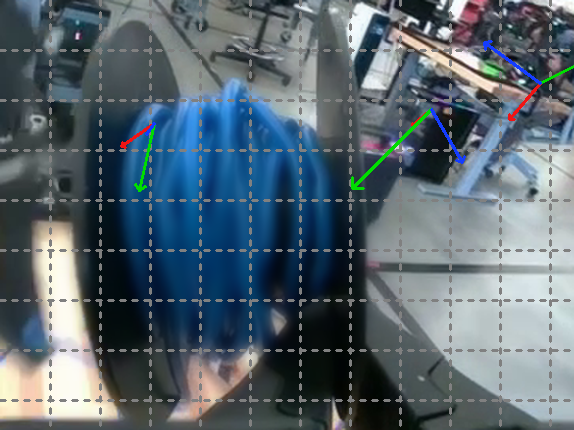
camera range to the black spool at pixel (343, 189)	90 mm.
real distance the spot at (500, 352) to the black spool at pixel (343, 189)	2107 mm.
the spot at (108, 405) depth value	346 mm.
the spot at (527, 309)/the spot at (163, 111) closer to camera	The spot at (163, 111).
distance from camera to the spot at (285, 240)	102 mm.
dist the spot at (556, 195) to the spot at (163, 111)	4355 mm.
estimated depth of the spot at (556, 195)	3916 mm.
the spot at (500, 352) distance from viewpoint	1954 mm.
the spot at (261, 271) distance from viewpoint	100 mm.
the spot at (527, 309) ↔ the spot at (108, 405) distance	2332 mm.
